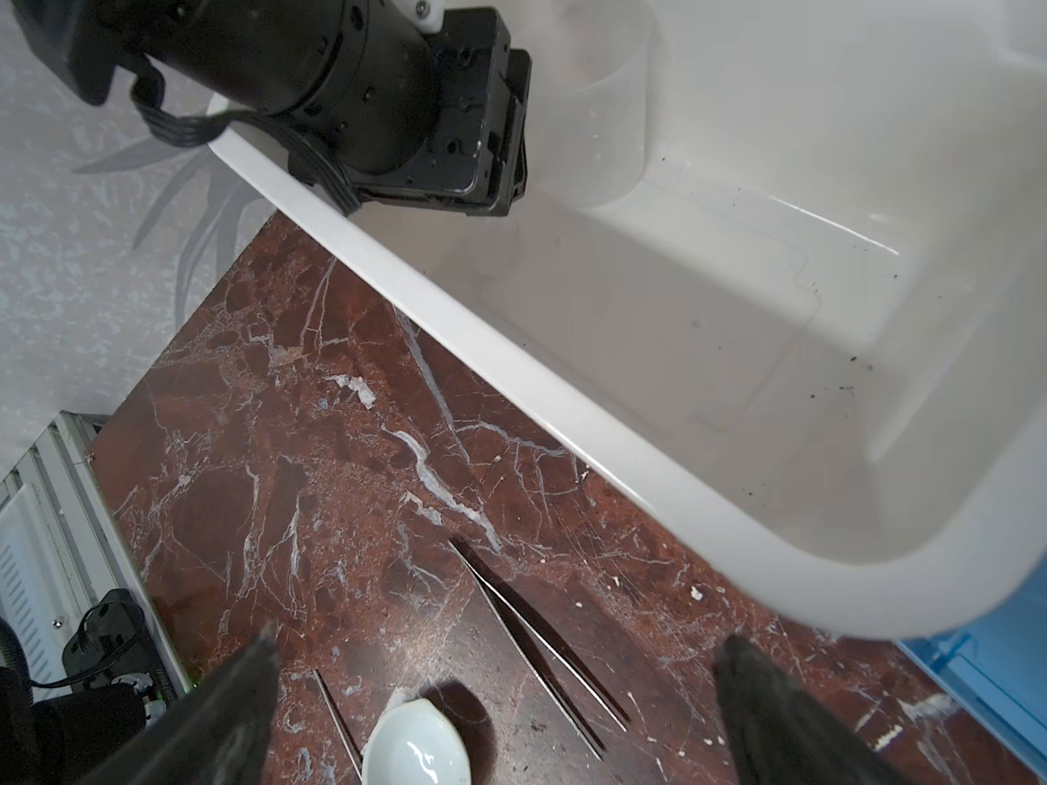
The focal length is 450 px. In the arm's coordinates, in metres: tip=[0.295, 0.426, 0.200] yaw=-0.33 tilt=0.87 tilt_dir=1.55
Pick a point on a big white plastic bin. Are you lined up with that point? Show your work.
Big white plastic bin: pixel (826, 339)
Spot straight below the gripper: (595, 601)
Error right in the image ≈ 0.142 m
Error up in the image ≈ 0.130 m
Image right, in the arm's axes = (cos(yaw), sin(yaw)) = (cos(-0.33), sin(-0.33)) = (0.946, -0.324)
Image up, in the arm's axes = (-sin(yaw), cos(yaw)) = (0.324, 0.946)
Move = error right × image right + error up × image up = 0.142 × (0.946, -0.324) + 0.130 × (0.324, 0.946) = (0.176, 0.077) m
Target = tip + move = (0.295, 0.426) + (0.176, 0.077) = (0.471, 0.503) m
Length of the move = √(0.176² + 0.077²) = 0.192 m
Lined up (within 0.02 m)? 0.192 ≥ 0.02, so no
